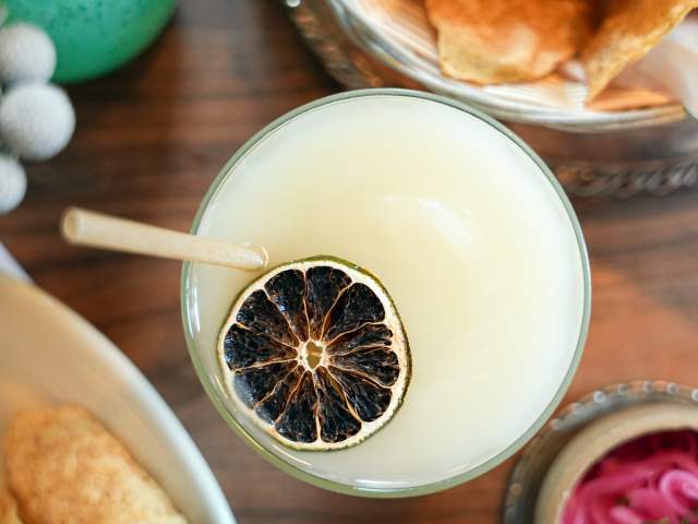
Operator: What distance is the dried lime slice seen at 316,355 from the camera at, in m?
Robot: 0.272 metres.
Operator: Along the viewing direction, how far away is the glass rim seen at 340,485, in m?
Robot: 0.286 metres.
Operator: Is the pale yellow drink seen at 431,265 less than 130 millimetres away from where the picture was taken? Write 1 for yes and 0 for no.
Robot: 0
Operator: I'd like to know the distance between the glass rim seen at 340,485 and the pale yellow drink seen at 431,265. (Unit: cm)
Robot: 5.3 centimetres.
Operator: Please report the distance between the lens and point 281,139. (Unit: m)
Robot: 0.291 metres.
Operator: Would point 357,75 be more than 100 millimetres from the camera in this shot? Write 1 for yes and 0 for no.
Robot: 1
